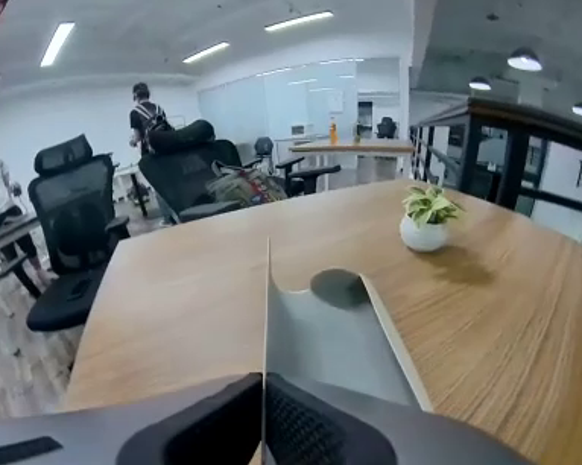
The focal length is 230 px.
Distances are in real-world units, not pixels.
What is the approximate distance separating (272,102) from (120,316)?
18.327 ft

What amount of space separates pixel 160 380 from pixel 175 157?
1.075 meters

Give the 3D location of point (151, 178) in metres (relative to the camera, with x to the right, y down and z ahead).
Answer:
(-0.598, -0.248, 0.888)

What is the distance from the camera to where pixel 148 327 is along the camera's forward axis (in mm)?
191

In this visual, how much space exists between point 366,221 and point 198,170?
898 mm

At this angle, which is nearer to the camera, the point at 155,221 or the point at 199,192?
the point at 199,192

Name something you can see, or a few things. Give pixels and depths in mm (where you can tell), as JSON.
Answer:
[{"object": "thin lid", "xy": [266, 303]}, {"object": "case", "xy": [325, 333], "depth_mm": 179}]

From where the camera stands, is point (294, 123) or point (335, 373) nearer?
point (335, 373)

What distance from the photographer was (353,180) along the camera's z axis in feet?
15.994

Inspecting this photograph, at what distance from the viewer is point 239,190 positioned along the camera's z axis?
0.968 m

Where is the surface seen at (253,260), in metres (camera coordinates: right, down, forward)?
(-0.050, 0.037, 0.296)

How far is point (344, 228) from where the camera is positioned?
14.64 inches

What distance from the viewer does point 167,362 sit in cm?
15.6

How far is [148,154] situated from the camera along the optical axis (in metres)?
0.922

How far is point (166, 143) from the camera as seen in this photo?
0.967 metres

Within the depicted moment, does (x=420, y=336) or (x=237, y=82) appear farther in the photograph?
(x=237, y=82)

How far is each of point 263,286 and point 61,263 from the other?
1369 mm

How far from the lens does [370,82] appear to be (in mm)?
4511
